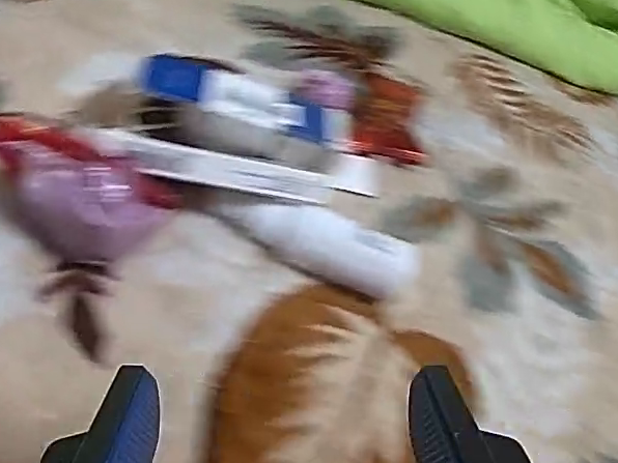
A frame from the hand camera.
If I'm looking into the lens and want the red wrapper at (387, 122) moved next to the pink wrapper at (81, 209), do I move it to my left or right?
right
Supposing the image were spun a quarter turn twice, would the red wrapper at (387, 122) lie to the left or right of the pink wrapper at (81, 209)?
left
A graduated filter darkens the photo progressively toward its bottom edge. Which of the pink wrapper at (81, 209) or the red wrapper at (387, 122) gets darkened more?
the pink wrapper
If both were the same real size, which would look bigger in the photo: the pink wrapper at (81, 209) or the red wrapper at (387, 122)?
the pink wrapper
